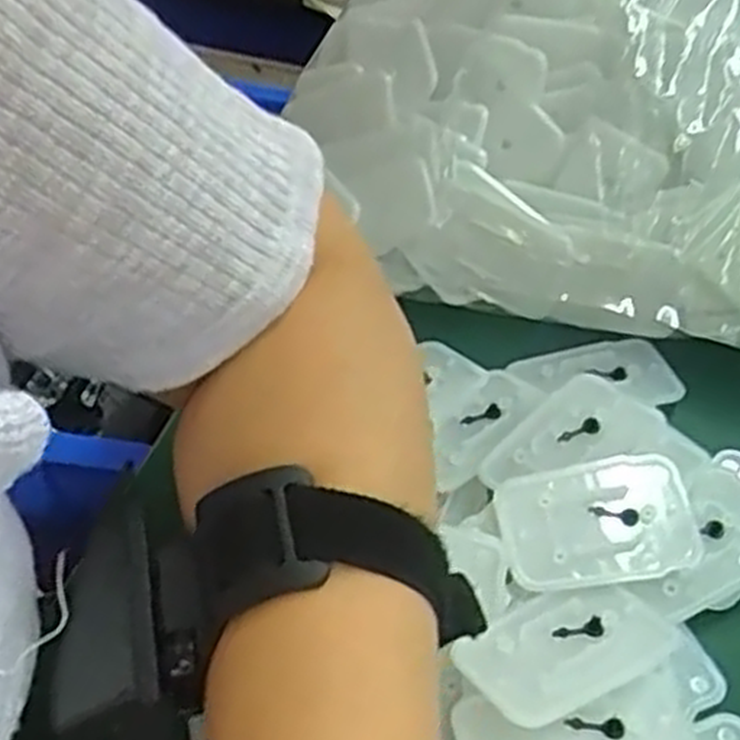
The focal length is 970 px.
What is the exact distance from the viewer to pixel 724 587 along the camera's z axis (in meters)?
0.329

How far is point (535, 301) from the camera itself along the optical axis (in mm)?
420

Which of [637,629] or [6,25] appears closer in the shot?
[6,25]

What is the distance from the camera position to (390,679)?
22.8 centimetres

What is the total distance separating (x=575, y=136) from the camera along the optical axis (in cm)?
42.8

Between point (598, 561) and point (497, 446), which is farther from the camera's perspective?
point (497, 446)

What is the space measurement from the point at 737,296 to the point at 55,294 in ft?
0.879

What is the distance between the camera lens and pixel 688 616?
1.066ft

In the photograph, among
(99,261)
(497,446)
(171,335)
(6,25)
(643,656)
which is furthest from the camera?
(497,446)

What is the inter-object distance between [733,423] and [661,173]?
11.2 centimetres

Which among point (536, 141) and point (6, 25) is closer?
point (6, 25)

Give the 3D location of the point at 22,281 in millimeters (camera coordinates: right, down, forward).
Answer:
(-82, -21, 233)

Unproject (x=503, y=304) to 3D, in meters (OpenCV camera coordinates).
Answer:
(0.059, -0.029, 0.429)

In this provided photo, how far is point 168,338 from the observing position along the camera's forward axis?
0.266m

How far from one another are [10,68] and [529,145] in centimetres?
28.8

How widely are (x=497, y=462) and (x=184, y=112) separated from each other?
18.1 cm

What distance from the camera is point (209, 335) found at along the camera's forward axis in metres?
0.268

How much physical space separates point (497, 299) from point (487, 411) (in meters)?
0.061

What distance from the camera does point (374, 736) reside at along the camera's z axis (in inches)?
8.57

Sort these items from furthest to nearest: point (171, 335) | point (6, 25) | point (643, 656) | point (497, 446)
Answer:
1. point (497, 446)
2. point (643, 656)
3. point (171, 335)
4. point (6, 25)

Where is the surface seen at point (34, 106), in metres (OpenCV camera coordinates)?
(-0.073, -0.057, 0.214)

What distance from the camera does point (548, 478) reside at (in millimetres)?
349

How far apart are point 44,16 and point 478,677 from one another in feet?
0.711
